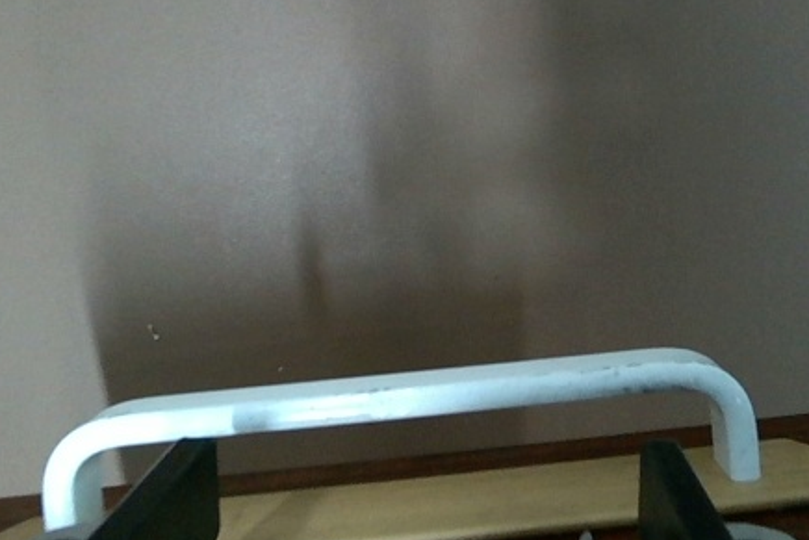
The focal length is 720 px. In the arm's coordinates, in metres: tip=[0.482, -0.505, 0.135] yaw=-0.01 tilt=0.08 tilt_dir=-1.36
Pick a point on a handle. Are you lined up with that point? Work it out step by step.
Handle: at (405, 411)
Going straight down, the gripper lands at: (444, 276)
Error right in the picture ≈ -0.006 m
Error up in the picture ≈ 0.008 m (measured parallel to the ground, though from here the point appears below the landing spot)
Picture right, in the arm's axes = (cos(yaw), sin(yaw)) = (cos(-0.01), sin(-0.01)) = (1.000, -0.010)
Picture up, in the arm's axes = (-sin(yaw), cos(yaw)) = (0.010, 1.000)
Move = error right × picture right + error up × picture up = -0.006 × (1.000, -0.010) + 0.008 × (0.010, 1.000) = (-0.006, 0.008) m
Goal = tip + move = (0.482, -0.505) + (-0.006, 0.008) = (0.476, -0.497) m
Length of the move = √((-0.006)² + 0.008²) = 0.010 m
Lined up (within 0.02 m)? 0.010 < 0.02, so yes
